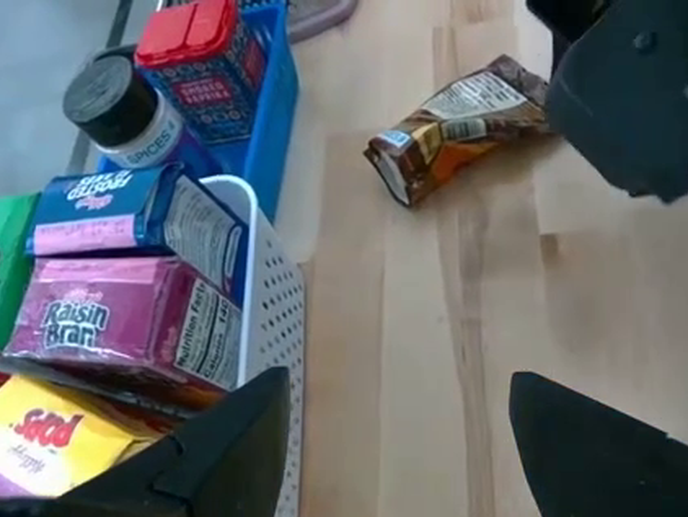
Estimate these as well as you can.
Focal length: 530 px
Operator: Estimate how far from the lens the white bin at <269, 349> is. (Unit: inches) Return JSON.
Robot: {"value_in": 9.6}
Operator: Sideways move to line up with the white bin at <269, 349>, please. (Unit: inches) Return JSON. Count right as positive.
Robot: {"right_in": -1.9}
